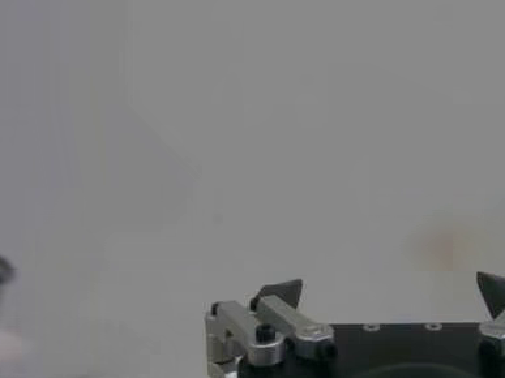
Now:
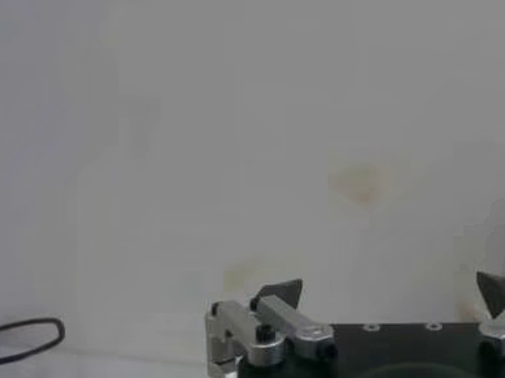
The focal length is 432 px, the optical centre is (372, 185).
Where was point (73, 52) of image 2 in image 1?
[155, 109]
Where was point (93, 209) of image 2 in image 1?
[163, 266]
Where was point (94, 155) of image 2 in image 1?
[167, 211]
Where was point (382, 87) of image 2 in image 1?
[466, 139]
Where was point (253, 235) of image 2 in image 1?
[323, 300]
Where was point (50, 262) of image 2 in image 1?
[119, 321]
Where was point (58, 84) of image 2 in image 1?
[139, 139]
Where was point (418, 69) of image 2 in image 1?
out of view
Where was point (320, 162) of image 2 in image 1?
[396, 221]
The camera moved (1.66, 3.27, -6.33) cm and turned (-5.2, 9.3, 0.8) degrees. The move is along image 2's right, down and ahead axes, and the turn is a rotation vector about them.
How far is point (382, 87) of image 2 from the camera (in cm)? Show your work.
Same point in image 1: (466, 139)
Lens distortion: small
Corrected for the turn = (466, 139) rotated by (5.2, -9.3, -0.8) degrees = (394, 99)
Disparity in x = 394 − 382 = 12 px
Pixels from centre = 394 − 372 = 22 px
Depth = (focal length × move right − pixels from centre × move ahead) ÷ disparity = (432 × 1.66 − 22 × (-6.33)) ÷ 12 = (717.12 − (-139.26)) ÷ 12 = 856.38 ÷ 12 = 71.4 cm
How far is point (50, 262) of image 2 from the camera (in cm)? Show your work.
Same point in image 1: (119, 321)
Lens distortion: too large to triangulate
Estimated depth ≈ 60.5 cm
